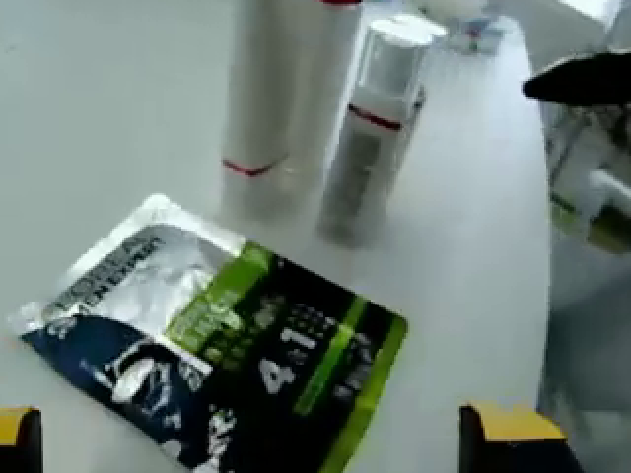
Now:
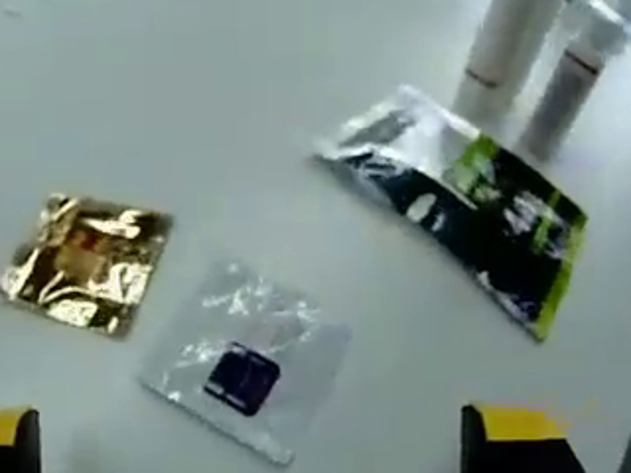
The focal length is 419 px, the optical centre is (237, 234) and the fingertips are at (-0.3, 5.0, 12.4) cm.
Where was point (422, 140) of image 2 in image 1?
[153, 279]
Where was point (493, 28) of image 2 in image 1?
[238, 99]
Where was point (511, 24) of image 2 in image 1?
[258, 83]
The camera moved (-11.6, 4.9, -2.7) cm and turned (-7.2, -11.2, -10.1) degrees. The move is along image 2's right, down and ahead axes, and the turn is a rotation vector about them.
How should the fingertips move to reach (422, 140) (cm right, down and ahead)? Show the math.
Same point in image 1: (153, 279)
Lens distortion: too large to triangulate
Depth ≈ 23.6 cm
Right of the camera ≈ 11.4 cm
Down from the camera ≈ -5.7 cm
Offset = (right, down, depth) − fingertips = (11.4, -5.7, 23.6) − (-0.3, 5.0, 12.4) = (11.7, -10.7, 11.2) cm
Would closing now pinch that exact spot? no
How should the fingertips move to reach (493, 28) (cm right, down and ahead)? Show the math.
Same point in image 1: (238, 99)
Lens distortion: too large to triangulate
Depth ≈ 21.0 cm
Right of the camera ≈ 16.6 cm
Down from the camera ≈ -13.3 cm
Offset = (right, down, depth) − fingertips = (16.6, -13.3, 21.0) − (-0.3, 5.0, 12.4) = (16.9, -18.3, 8.6) cm
Would closing now pinch that exact spot? no
